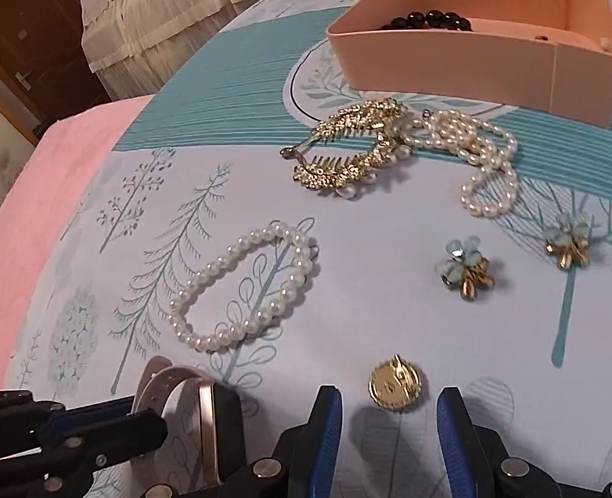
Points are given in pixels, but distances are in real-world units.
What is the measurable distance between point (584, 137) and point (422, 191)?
0.325 feet

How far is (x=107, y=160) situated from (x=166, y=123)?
3.85 inches

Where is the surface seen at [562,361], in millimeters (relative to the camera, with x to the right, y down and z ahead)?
(92, 39, 104)

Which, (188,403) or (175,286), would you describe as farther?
(175,286)

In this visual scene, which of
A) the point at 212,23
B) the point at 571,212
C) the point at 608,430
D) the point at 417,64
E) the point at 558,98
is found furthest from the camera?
the point at 212,23

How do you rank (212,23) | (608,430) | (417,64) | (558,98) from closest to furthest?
(608,430) < (558,98) < (417,64) < (212,23)

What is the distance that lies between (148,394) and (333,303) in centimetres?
9.6

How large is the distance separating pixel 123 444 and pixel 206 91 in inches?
12.94

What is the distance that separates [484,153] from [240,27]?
43.1cm

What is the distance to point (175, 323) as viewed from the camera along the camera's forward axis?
0.190 metres

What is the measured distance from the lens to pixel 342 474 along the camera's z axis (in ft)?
0.387

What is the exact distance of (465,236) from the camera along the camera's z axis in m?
0.147

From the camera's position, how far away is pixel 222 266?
19.3 centimetres

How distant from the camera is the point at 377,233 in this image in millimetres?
167

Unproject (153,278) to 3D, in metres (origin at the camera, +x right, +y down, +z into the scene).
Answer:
(-0.100, 0.015, 0.223)

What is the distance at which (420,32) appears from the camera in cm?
17.2

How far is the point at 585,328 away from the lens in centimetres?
10.6

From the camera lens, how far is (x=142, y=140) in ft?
1.167

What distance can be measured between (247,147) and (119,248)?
0.125 metres

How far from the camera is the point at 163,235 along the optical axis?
24.1 centimetres

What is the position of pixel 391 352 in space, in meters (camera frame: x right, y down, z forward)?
(0.033, 0.040, 0.135)

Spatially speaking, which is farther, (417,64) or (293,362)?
(417,64)

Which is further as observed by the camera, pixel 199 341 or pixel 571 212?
pixel 199 341
